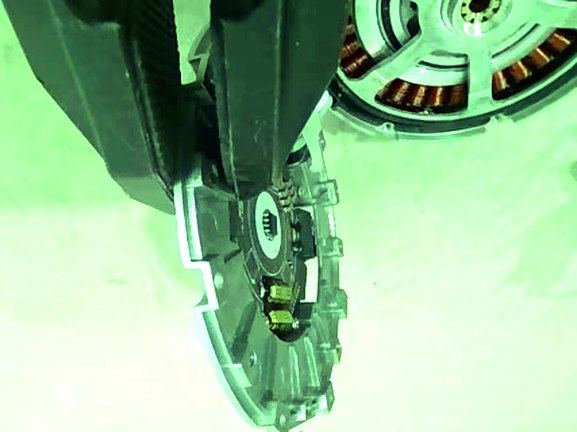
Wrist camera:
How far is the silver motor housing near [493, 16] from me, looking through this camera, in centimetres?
14.5 cm
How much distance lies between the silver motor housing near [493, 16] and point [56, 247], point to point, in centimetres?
14.8 cm
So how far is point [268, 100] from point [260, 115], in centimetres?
0.3 cm
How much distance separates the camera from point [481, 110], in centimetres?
17.1 cm
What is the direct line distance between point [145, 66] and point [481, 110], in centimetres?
13.3 cm
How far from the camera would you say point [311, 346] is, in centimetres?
14.1 cm
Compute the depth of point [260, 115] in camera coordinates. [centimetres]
6.9 cm
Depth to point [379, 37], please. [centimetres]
15.1 cm
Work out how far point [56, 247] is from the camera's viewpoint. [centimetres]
17.2 cm
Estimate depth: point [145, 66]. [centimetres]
6.4 cm
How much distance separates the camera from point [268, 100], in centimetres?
6.7 cm
